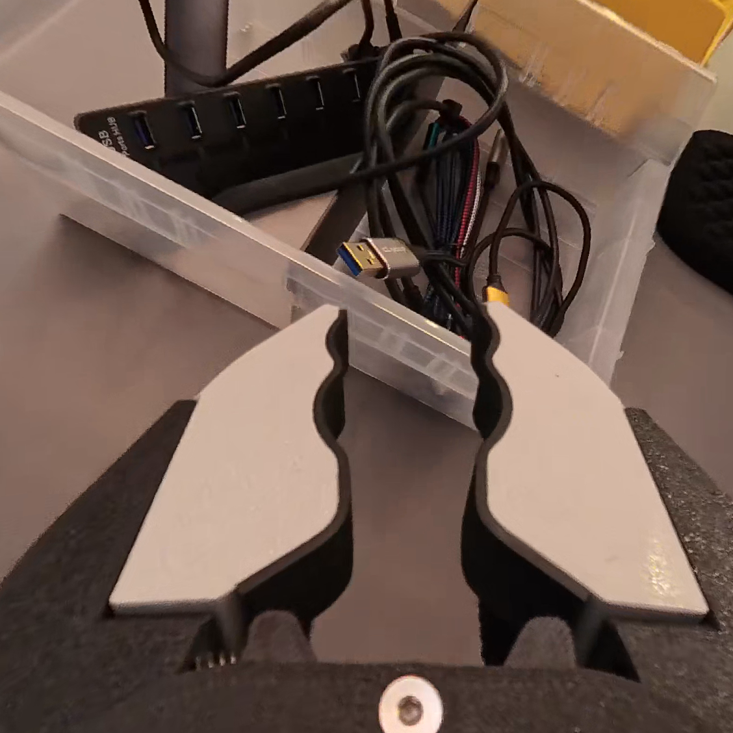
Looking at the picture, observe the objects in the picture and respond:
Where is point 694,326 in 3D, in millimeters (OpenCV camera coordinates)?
(216, -27, 322)

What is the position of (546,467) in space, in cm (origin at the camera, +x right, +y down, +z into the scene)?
(2.8, 1.5, 7.9)

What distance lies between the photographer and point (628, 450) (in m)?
0.081

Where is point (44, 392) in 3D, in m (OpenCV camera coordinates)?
(-0.142, 0.011, 0.250)

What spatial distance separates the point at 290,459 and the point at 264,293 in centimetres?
16.6

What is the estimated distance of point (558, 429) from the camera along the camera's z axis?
8.6 centimetres

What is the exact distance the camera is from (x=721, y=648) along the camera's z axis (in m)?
0.056

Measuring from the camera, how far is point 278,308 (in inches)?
10.00

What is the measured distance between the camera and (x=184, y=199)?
0.180 m

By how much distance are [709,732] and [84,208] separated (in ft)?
0.899

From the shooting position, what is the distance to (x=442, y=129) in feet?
1.037

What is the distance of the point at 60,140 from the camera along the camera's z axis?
0.183 m

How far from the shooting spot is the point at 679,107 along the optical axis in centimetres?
26.6

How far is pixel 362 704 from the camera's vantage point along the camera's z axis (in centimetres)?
5.1
